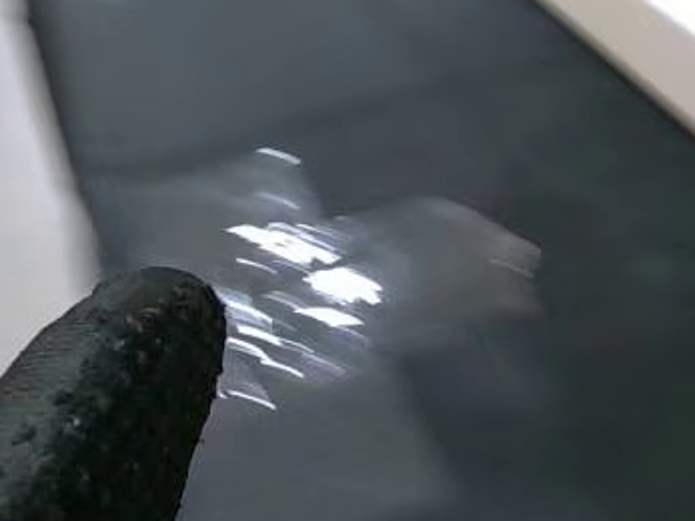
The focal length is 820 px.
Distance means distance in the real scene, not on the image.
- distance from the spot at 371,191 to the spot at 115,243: 8.8 cm
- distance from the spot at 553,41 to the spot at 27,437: 31.9 cm
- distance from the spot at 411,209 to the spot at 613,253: 6.8 cm
